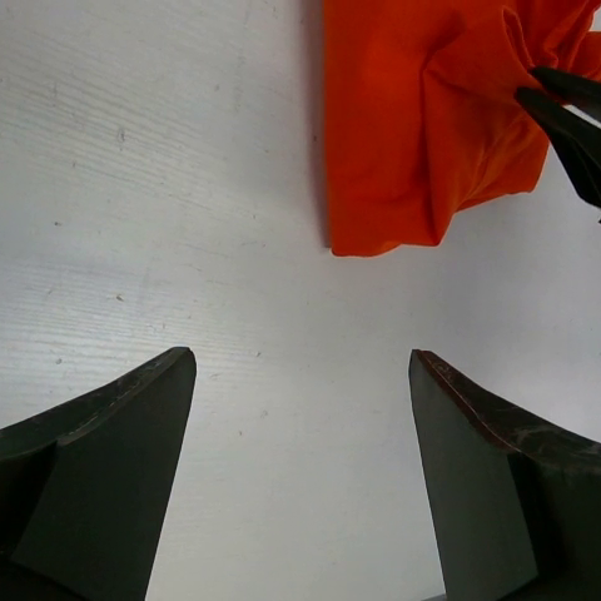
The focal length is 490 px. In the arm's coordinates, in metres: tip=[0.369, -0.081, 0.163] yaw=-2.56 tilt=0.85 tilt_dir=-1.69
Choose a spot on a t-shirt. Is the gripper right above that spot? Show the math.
T-shirt: pixel (427, 125)
Going straight down, the gripper lands at: (148, 277)
Gap right in the picture ~ 0.150 m
Gap up in the picture ~ 0.081 m
Picture right, in the arm's axes = (cos(yaw), sin(yaw)) = (cos(-2.56), sin(-2.56)) = (-0.836, -0.549)
Picture up, in the arm's axes = (-sin(yaw), cos(yaw)) = (0.549, -0.836)
Move = gap right * picture right + gap up * picture up = 0.150 * (-0.836, -0.549) + 0.081 * (0.549, -0.836) = (-0.081, -0.150) m
New position = tip + move = (0.369, -0.081) + (-0.081, -0.150) = (0.288, -0.231) m
Length of the move = sqrt((-0.081)**2 + (-0.150)**2) = 0.170 m
Lined up (within 0.02 m)? 0.170 >= 0.02, so no
